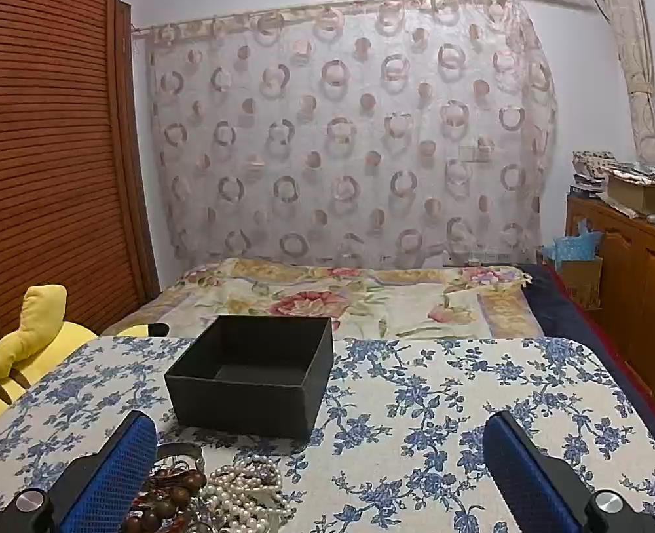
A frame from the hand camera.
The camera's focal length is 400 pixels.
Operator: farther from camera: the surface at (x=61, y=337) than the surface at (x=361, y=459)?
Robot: yes
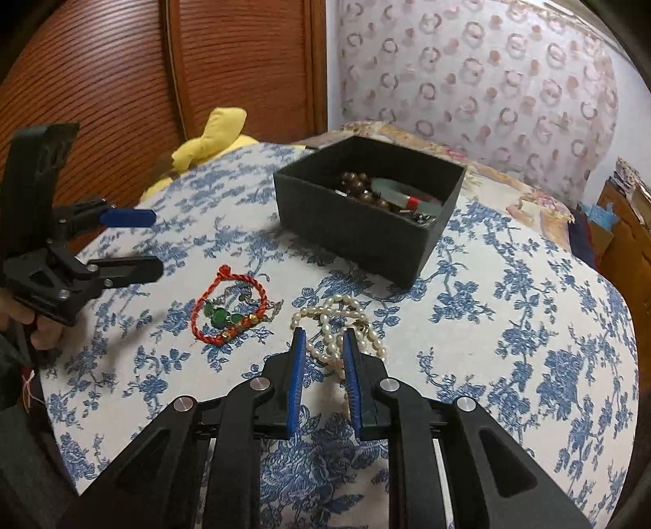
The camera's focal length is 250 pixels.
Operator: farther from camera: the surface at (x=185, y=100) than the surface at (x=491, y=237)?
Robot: yes
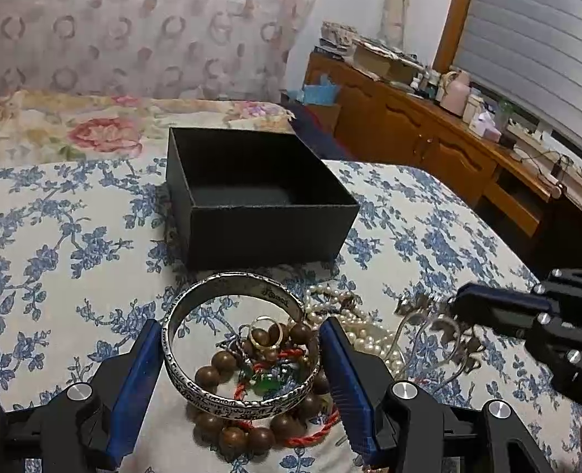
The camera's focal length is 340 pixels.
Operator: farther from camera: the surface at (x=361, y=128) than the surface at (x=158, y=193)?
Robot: yes
